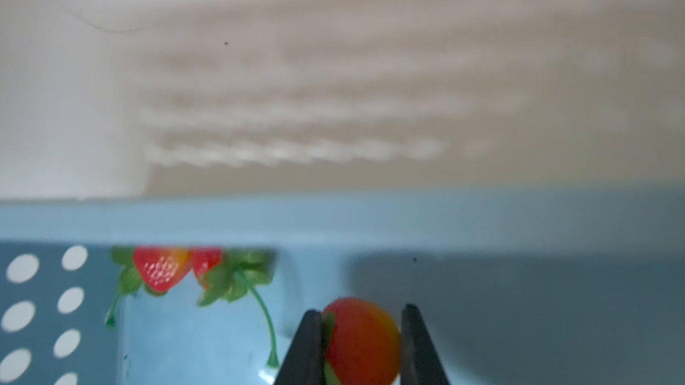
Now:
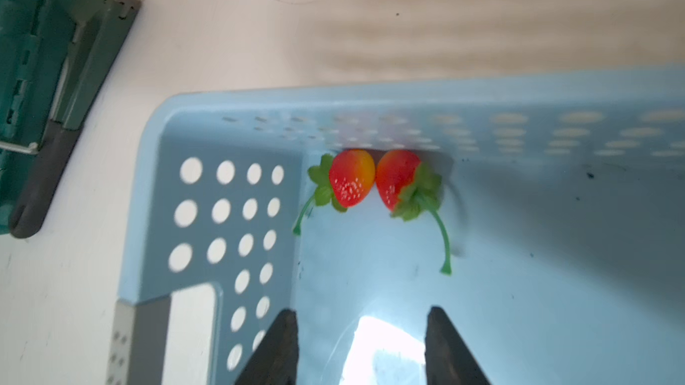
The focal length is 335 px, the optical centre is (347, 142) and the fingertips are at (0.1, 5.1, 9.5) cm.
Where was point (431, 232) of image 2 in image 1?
[258, 315]
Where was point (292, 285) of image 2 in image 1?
out of view
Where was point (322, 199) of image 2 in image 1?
[130, 285]
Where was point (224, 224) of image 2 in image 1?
out of view
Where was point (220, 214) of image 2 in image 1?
out of view
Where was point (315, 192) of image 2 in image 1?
[121, 277]
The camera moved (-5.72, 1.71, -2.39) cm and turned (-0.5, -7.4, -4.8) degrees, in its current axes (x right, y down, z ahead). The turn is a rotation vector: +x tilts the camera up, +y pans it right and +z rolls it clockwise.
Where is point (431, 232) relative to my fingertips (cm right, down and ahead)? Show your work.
Match in image 1: (258, 315)
Lens distortion: small
Corrected for the turn = (258, 315) rotated by (0.5, 7.4, 4.8) degrees = (290, 301)
Parallax in x = 290 - 431 = -141 px
Pixels from centre = 290 - 347 = -57 px
Depth = (focal length * move right - pixels from centre * move ahead) / parallax = (335 * (-5.72) - (-57) * (-2.39)) / (-141) = (-1916.2 - 136.23) / (-141) = -2052.43 / (-141) = 14.6 cm
Right of the camera ~ 3.7 cm
Down from the camera ~ 3.7 cm
Offset = (right, down, depth) - fingertips = (3.7, 3.7, 14.6) - (0.1, 5.1, 9.5) = (3.6, -1.4, 5.1) cm
Between the fingers? no
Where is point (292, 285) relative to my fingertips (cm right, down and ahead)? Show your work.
Match in image 1: out of view, so can't triangulate
Depth by eye ~ 17.9 cm
Right of the camera ~ -2.9 cm
Down from the camera ~ 7.2 cm
Offset = (right, down, depth) - fingertips = (-2.9, 7.2, 17.9) - (0.1, 5.1, 9.5) = (-3.0, 2.1, 8.4) cm
Between the fingers? no
